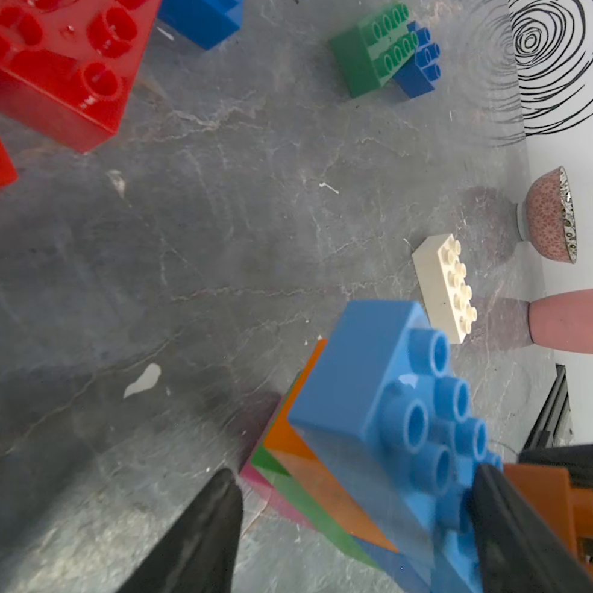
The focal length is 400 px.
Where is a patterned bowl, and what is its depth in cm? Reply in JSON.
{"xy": [547, 208], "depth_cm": 48.2}
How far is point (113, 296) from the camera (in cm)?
11.3
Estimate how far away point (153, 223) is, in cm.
12.5
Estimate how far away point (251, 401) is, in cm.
14.7
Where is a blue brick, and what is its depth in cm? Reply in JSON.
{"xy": [419, 75], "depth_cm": 27.1}
